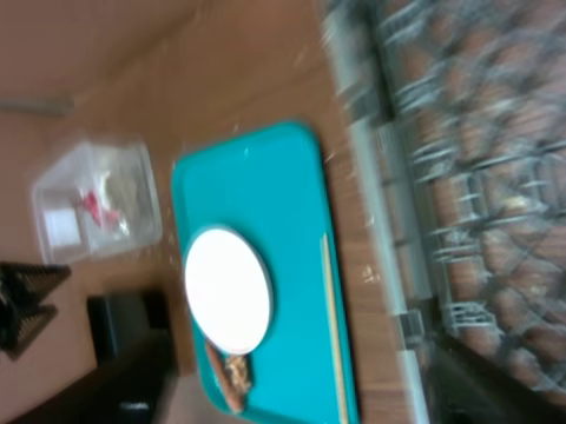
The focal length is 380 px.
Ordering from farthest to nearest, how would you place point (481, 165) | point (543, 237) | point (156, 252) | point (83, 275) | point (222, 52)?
point (83, 275), point (156, 252), point (222, 52), point (481, 165), point (543, 237)

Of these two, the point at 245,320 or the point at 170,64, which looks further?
the point at 170,64

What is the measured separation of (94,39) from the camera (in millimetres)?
651

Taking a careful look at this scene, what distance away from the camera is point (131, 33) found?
2.106 feet

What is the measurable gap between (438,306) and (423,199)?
0.334ft

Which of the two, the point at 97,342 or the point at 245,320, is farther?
the point at 97,342

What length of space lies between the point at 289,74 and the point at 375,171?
23.2cm

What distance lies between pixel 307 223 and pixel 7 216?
807mm

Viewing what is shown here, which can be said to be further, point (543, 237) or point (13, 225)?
point (13, 225)

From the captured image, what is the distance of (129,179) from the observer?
2.229 ft

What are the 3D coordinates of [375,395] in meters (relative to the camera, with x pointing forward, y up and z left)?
(0.439, -0.213, -0.108)

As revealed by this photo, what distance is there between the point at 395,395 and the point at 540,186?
269 millimetres

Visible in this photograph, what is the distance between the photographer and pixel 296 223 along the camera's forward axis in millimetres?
492

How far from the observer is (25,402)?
35.60 inches

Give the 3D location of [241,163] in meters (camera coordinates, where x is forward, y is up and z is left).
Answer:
(0.551, 0.070, 0.059)

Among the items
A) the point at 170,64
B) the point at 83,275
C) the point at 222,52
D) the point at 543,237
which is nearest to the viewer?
the point at 543,237

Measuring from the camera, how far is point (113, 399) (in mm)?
67

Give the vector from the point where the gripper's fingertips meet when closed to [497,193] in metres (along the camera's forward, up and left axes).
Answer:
(0.230, 0.050, -0.183)

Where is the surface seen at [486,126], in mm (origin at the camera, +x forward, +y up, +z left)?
(332, 76, -181)

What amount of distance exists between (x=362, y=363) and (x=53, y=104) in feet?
3.103

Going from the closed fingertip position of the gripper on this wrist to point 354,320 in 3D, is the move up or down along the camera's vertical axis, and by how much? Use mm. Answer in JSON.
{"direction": "down", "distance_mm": 94}

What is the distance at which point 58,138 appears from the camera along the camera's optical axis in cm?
100.8

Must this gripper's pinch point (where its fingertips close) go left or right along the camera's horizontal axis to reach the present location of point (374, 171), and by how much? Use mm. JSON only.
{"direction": "right", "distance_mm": 71}

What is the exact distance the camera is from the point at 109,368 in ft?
0.237

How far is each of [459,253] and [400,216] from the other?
7.4cm

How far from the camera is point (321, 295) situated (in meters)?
0.477

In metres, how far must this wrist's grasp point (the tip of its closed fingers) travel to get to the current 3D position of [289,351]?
0.455
